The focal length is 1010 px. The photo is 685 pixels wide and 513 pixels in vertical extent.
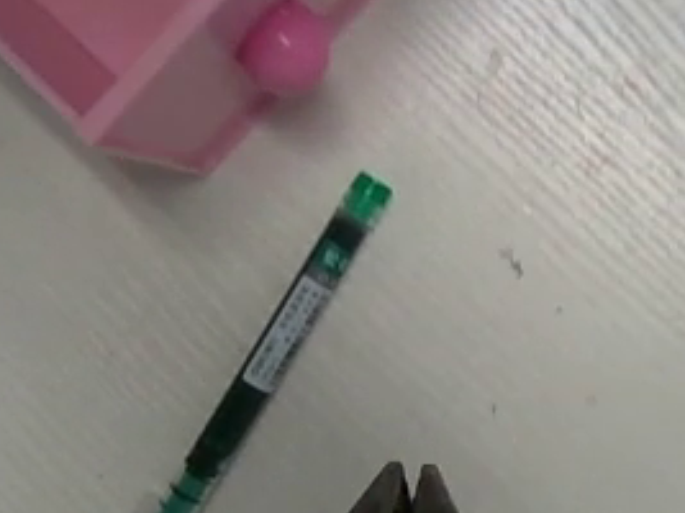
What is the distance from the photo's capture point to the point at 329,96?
10.01 inches

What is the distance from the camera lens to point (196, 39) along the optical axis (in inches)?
7.35

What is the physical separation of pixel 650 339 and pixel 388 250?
0.07 meters

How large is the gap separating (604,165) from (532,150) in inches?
0.70

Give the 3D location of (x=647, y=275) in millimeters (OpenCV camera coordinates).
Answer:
(75, 5, 242)

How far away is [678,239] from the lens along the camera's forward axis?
24.1cm

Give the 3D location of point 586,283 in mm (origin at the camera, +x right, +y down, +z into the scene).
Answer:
(60, 7, 244)

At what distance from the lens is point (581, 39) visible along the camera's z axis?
245 mm

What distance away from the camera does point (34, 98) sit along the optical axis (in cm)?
26.6

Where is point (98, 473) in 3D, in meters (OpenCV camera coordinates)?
(-0.062, 0.056, 0.262)

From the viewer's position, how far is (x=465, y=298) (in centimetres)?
24.9

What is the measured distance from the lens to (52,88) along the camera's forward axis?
19.2 cm

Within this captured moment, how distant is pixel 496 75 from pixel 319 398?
91 mm

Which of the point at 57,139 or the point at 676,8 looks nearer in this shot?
the point at 676,8

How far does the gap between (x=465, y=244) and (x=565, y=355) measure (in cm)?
3.7

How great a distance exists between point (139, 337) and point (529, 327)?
0.10 meters

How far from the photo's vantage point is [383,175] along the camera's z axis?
25.2 centimetres

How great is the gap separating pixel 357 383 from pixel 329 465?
22 millimetres

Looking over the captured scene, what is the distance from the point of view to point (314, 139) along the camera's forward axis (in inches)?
10.03
